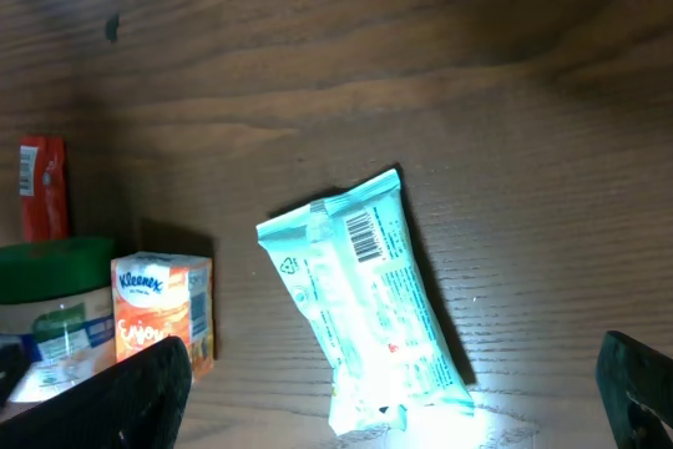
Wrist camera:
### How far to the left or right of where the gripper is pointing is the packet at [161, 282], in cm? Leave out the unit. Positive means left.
12.7

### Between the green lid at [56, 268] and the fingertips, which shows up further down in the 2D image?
the fingertips

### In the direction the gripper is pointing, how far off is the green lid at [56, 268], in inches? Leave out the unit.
4.6

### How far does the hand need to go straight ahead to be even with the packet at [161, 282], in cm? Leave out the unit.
11.8

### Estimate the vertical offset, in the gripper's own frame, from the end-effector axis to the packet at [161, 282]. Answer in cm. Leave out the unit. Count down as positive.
5.3

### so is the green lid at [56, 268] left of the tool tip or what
yes

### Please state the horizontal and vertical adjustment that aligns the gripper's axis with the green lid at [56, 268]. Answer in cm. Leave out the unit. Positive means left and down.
[18.2, 4.3]

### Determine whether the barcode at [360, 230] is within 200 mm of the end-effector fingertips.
yes

